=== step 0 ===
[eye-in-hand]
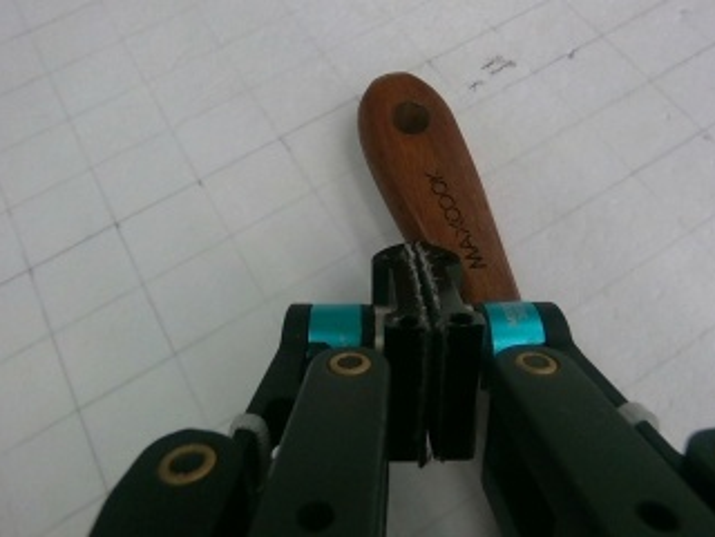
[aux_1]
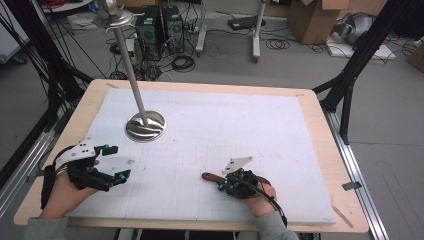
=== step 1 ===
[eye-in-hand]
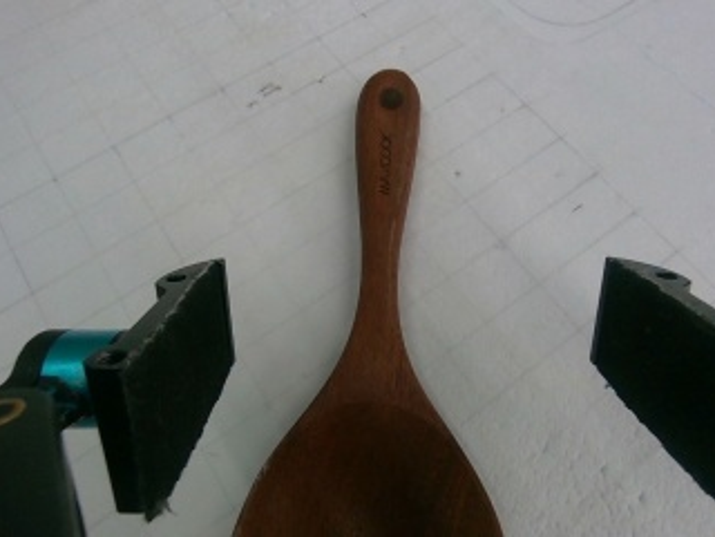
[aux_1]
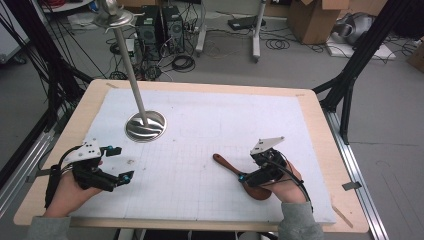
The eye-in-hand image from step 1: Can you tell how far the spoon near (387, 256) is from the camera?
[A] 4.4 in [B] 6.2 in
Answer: B
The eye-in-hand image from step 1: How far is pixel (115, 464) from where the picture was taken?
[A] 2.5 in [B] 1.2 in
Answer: A
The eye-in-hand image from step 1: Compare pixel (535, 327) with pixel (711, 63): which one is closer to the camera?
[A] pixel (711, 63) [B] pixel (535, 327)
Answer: B
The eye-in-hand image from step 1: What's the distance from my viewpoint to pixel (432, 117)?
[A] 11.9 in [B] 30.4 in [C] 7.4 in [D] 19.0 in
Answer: C
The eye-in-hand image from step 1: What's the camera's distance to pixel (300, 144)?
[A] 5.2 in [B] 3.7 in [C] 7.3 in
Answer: C
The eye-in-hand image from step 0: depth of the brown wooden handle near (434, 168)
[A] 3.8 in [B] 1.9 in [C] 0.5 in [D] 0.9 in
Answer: A
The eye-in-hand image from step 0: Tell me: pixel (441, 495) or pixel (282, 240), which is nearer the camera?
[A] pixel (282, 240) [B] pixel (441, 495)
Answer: B
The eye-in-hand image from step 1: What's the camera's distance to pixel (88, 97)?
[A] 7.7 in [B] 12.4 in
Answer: A
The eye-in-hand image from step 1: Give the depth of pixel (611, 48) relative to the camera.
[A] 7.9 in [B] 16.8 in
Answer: A
